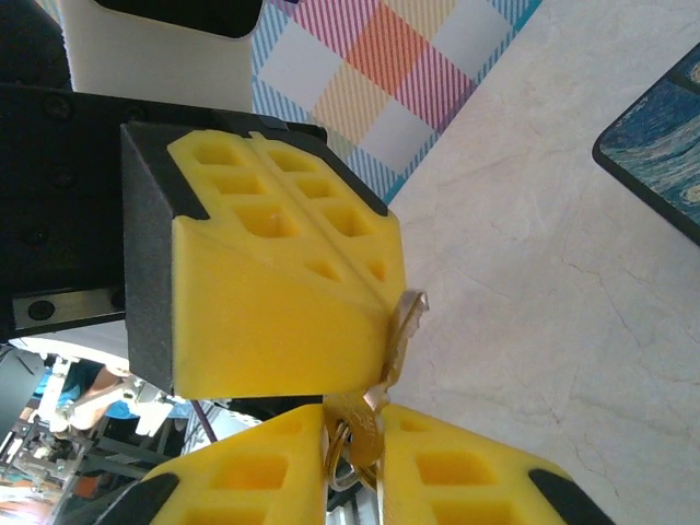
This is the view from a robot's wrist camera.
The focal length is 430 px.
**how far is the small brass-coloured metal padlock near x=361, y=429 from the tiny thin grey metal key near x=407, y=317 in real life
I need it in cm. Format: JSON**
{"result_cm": 2.6}

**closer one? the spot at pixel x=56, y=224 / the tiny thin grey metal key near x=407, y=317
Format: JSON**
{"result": "tiny thin grey metal key near x=407, y=317"}

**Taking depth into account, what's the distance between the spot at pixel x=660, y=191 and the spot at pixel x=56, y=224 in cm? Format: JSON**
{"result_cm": 22.7}

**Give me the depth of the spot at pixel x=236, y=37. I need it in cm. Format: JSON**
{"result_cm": 11.6}

